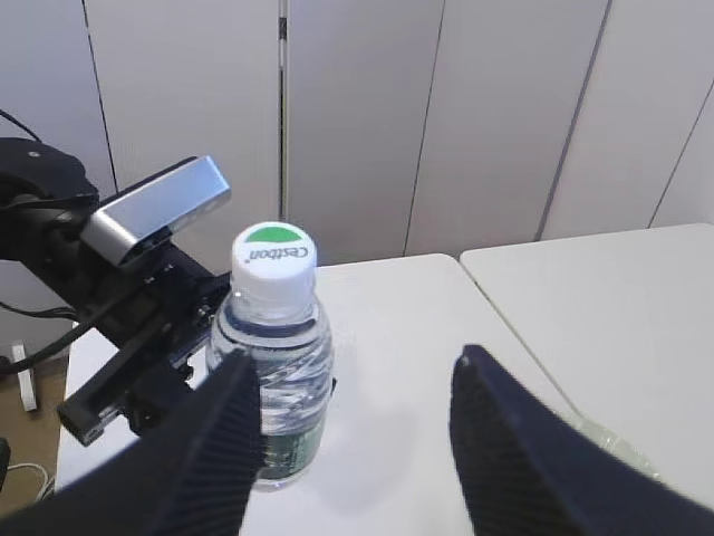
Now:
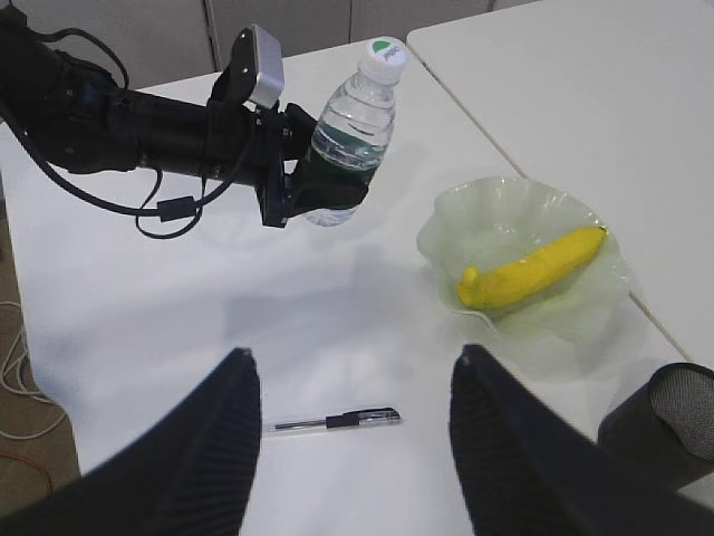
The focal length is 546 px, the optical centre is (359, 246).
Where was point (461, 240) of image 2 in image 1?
hidden
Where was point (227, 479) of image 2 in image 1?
on the gripper
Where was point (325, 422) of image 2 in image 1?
out of view
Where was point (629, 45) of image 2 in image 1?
[679, 287]
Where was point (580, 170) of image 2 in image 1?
[635, 411]
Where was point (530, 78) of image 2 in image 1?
[580, 309]
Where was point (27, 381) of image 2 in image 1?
out of view
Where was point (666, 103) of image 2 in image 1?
out of view
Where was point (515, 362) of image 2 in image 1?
out of view
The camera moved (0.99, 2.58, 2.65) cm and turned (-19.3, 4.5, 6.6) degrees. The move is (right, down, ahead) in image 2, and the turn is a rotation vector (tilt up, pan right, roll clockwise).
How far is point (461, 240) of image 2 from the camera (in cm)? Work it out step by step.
In image 1: hidden, so can't triangulate
Estimated depth ≈ 64.7 cm
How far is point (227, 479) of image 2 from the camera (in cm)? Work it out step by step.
In image 1: it moves with the camera, so can't triangulate
Estimated depth ≈ 9.1 cm
